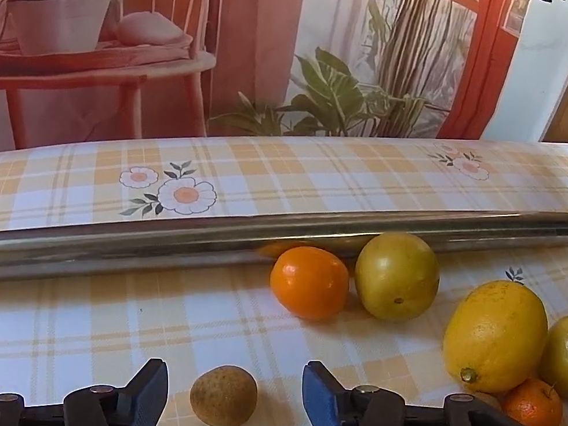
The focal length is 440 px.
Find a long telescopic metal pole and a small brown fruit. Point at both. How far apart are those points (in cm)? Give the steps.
Long telescopic metal pole: at (193, 242), depth ≈ 22.4 cm
Small brown fruit: at (222, 396), depth ≈ 16.8 cm
Difference in the image plane ≈ 6.6 cm
Depth difference = 22.4 − 16.8 = 5.6 cm
Straight-line distance = √(difference in the image plane² + depth difference²) = √(6.6² + 5.6²) = 8.7 cm
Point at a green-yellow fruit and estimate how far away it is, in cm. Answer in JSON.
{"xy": [396, 273], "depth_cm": 20.2}
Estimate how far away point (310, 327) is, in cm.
21.9
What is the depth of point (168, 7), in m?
0.497
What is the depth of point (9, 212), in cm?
26.0
